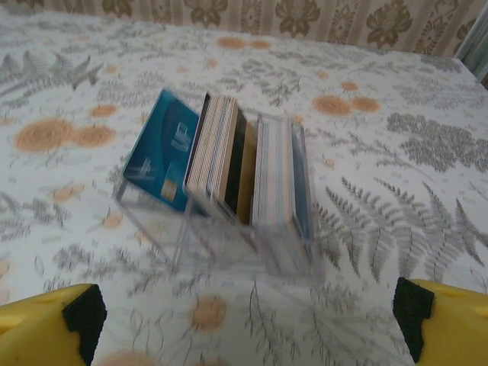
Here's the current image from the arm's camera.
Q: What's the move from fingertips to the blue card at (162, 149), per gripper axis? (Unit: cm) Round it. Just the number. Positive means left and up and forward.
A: +5, +2, +10
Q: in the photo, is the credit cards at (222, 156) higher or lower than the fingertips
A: higher
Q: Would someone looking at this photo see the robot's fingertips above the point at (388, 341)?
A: yes
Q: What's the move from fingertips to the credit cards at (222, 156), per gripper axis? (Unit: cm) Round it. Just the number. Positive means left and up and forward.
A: +1, +2, +8
